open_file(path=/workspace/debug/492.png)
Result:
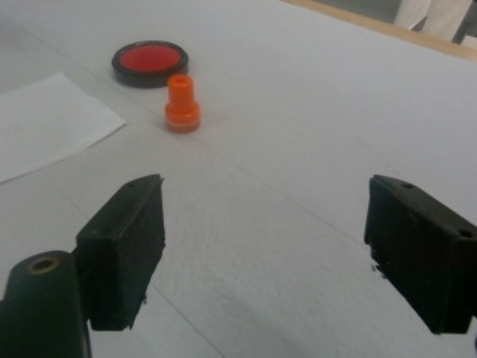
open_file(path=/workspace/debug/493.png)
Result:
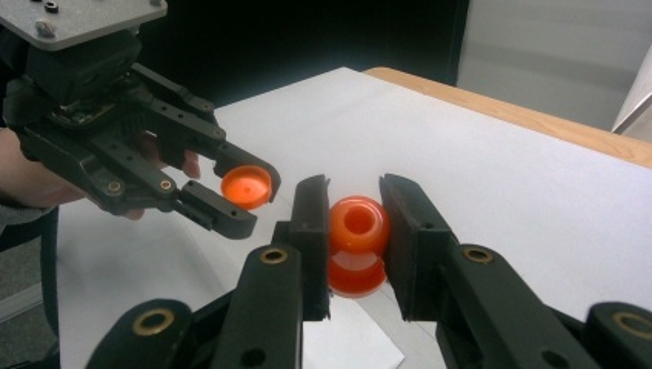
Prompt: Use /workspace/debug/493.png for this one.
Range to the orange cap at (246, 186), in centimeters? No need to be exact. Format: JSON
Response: {"value_cm": 18}

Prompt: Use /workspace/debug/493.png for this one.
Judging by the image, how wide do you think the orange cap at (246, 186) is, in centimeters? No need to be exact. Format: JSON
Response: {"value_cm": 3}

